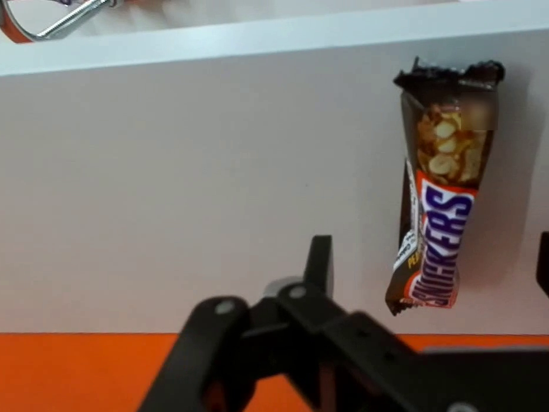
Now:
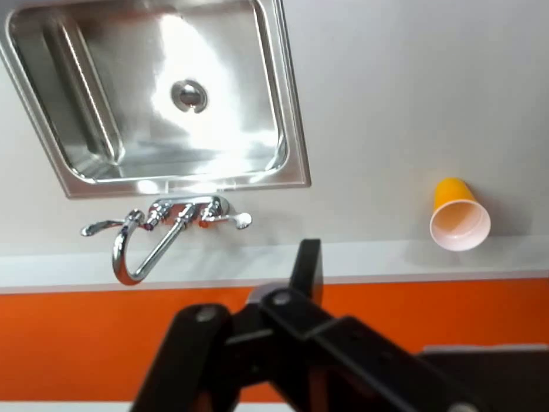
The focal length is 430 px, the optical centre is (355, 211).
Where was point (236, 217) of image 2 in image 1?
out of view
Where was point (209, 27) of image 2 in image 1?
out of view
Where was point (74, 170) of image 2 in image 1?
out of view
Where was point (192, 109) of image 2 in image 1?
out of view
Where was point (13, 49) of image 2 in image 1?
out of view
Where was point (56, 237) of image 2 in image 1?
out of view
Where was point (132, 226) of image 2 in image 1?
out of view
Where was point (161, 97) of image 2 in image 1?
out of view
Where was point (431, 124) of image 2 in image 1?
out of view
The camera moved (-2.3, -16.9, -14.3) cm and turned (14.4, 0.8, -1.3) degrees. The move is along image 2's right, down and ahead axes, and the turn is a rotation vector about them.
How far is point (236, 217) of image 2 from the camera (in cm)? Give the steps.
Match in image 1: out of view, so can't triangulate
Depth by eye ≈ 74.9 cm
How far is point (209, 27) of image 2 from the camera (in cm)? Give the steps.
Match in image 1: out of view, so can't triangulate
Depth by eye ≈ 75.1 cm
